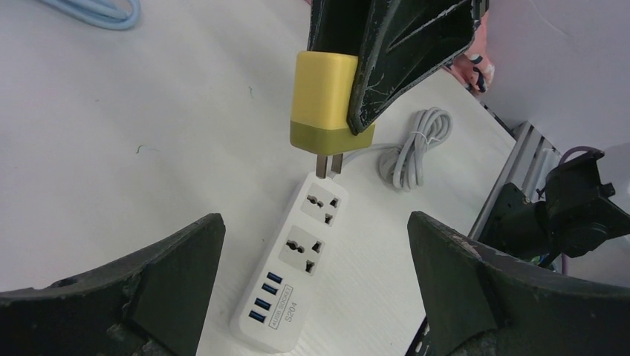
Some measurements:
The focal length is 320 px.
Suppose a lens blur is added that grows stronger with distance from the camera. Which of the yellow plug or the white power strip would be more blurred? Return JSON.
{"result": "the white power strip"}
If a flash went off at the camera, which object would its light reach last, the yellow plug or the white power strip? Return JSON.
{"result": "the white power strip"}
